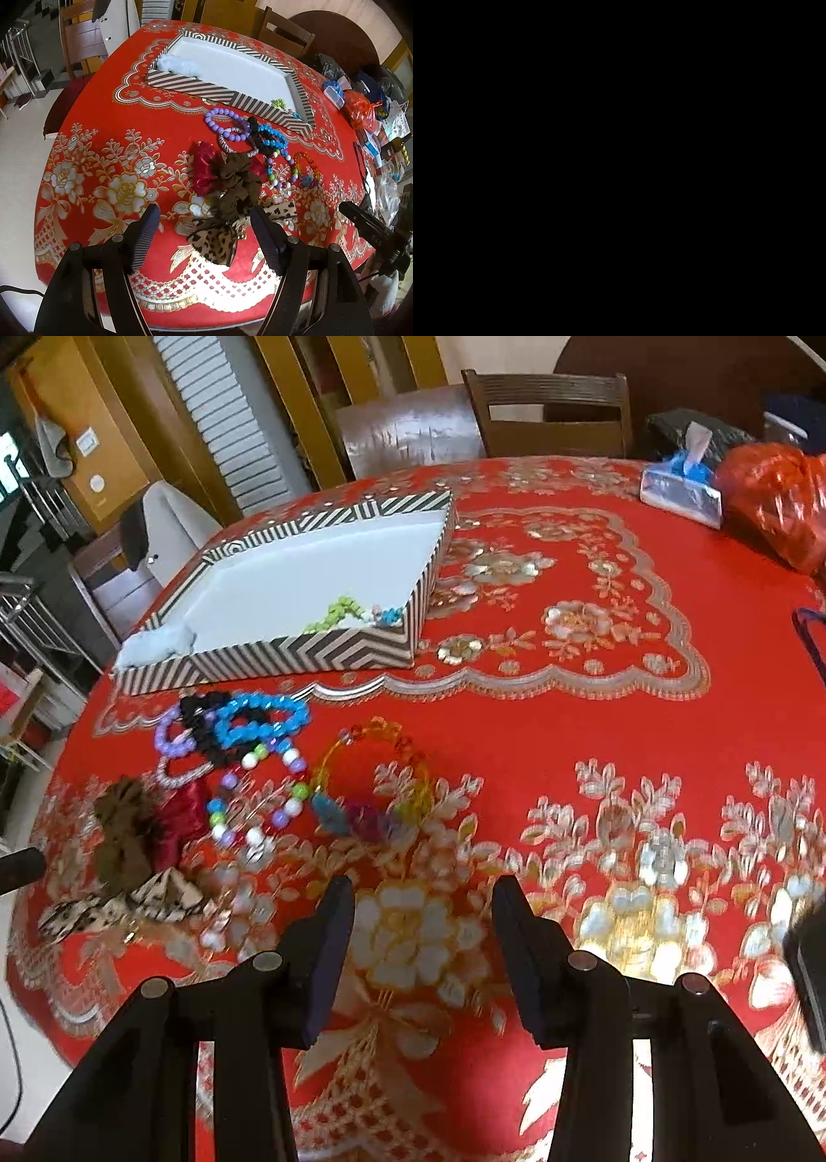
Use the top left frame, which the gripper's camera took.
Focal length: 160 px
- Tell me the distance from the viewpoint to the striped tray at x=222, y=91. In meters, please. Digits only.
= 0.228
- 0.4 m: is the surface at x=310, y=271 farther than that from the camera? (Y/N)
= N
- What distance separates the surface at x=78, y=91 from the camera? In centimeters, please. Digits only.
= 55.3
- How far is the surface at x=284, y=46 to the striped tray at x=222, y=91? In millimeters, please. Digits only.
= 940
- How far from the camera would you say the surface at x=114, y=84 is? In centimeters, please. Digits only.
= 22.6
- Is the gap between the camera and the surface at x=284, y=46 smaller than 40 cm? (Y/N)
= N
